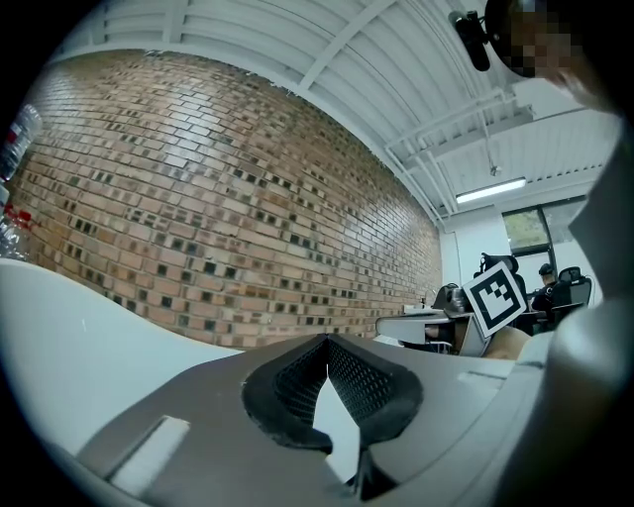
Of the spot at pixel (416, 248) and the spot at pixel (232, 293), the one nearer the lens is the spot at pixel (232, 293).
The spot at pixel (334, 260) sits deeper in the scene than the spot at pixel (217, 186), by 0.3 m.
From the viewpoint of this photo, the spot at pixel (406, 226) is 1.6 m away.
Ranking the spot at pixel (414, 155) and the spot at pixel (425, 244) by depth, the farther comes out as the spot at pixel (425, 244).
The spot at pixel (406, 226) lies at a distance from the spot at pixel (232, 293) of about 1.8 m.
